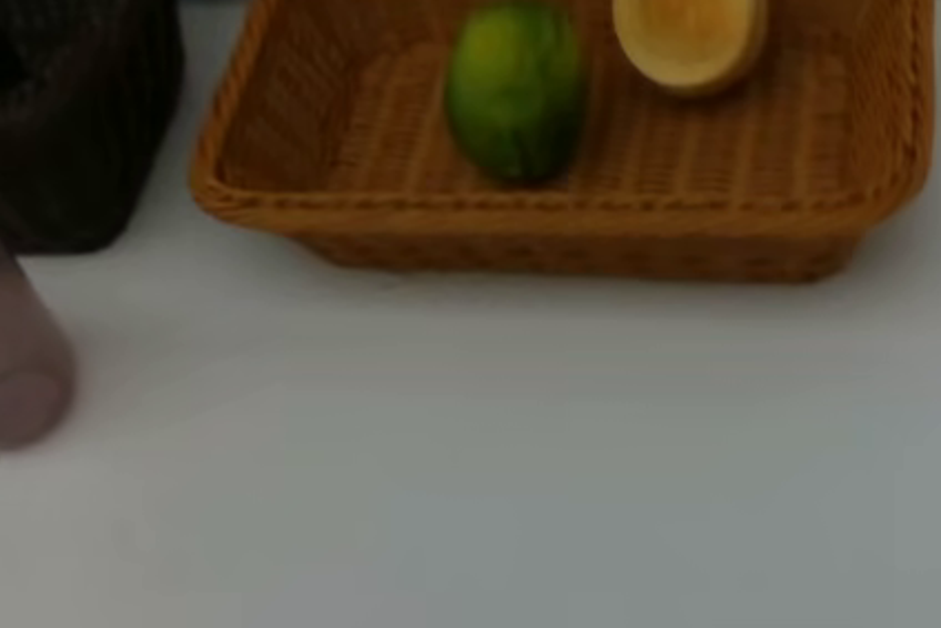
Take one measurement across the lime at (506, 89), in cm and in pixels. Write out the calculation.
True span ~ 6.0 cm
Endpoints: (444, 89), (587, 89)
Apparent span = 587 - 444 = 143 px
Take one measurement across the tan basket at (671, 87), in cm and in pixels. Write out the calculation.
True span ~ 28.4 cm
Endpoints: (223, 87), (933, 87)
Apparent span = 933 - 223 = 710 px
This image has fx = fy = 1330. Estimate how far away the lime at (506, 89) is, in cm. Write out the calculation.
Depth = focal length * true span / apparent span = 1330 * 6.0 / 143 = 55.8 cm
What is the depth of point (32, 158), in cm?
53.3
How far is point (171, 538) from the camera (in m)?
0.52
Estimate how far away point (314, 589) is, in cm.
49.3
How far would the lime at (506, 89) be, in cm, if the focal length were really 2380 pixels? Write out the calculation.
Depth = focal length * true span / apparent span = 2380 * 6.0 / 143 = 99.9 cm
